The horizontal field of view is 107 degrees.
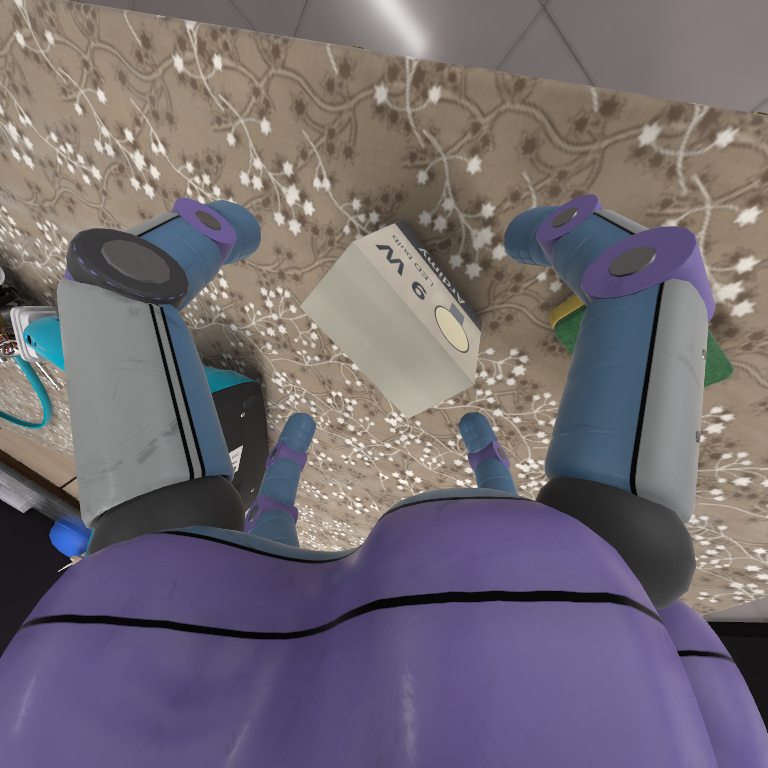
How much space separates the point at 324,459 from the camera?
43.9 centimetres

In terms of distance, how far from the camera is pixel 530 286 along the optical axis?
0.217 meters

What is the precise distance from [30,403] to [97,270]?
3.483 feet

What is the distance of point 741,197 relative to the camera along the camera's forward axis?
159mm

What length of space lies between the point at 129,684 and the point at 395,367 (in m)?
0.158

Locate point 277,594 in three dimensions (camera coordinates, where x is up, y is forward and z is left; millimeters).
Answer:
(-32, 43, 16)

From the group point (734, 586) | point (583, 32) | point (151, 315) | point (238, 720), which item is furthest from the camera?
point (583, 32)

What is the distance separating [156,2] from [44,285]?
100.5 centimetres

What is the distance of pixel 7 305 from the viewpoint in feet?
1.363

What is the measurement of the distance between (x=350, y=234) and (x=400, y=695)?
264mm

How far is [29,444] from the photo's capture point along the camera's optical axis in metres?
1.187

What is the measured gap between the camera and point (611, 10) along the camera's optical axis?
573 mm

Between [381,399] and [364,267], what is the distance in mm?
199

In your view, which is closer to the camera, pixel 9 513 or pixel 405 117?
pixel 405 117

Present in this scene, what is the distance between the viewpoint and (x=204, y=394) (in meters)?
0.063

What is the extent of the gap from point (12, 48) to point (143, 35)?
14.7 centimetres

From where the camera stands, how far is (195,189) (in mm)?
259

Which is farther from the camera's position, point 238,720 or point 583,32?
point 583,32

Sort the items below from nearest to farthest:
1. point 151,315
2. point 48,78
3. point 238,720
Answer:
point 238,720, point 151,315, point 48,78

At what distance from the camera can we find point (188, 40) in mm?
199

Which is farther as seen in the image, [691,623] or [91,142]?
[91,142]

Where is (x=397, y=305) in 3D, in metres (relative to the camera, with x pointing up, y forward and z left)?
(0.043, 0.155, -0.007)

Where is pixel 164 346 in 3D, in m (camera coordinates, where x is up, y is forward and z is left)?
(0.008, 0.061, 0.047)
